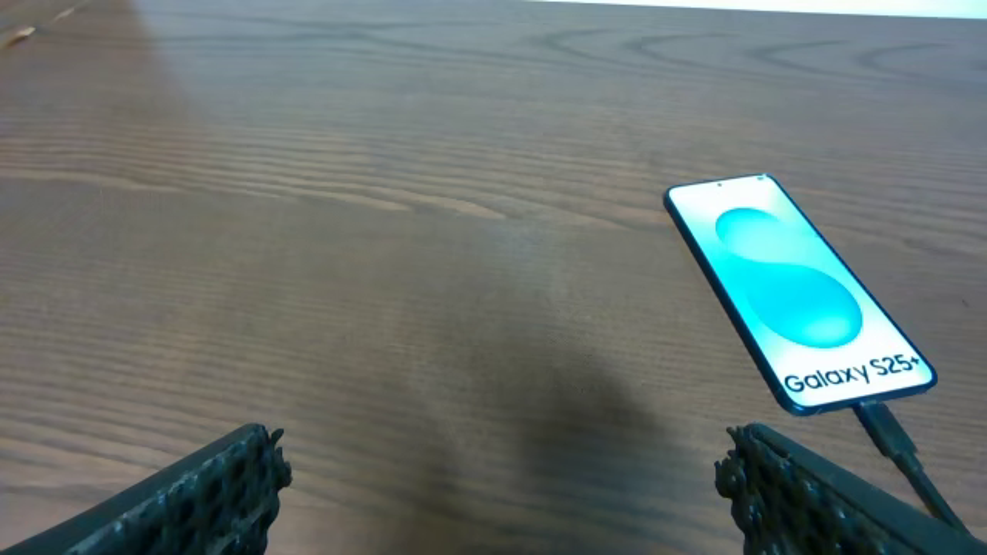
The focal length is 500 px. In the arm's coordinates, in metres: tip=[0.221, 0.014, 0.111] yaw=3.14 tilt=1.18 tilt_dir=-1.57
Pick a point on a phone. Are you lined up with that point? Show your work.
Phone: at (799, 292)
Spot straight below the gripper: below the picture
Offset right in the picture ≈ 0.160 m
Offset up in the picture ≈ 0.132 m
Picture right, in the arm's axes = (cos(yaw), sin(yaw)) = (cos(3.14), sin(3.14)) = (-1.000, 0.002)
Picture up, in the arm's axes = (-sin(yaw), cos(yaw)) = (-0.002, -1.000)
Move = offset right × picture right + offset up × picture up = 0.160 × (-1.000, 0.002) + 0.132 × (-0.002, -1.000) = (-0.160, -0.132) m
Goal = tip + move = (0.221, 0.014) + (-0.160, -0.132) = (0.061, -0.118) m
Distance to move = √((-0.160)² + (-0.132)²) = 0.207 m
Lined up (within 0.02 m)? 0.207 ≥ 0.02, so no
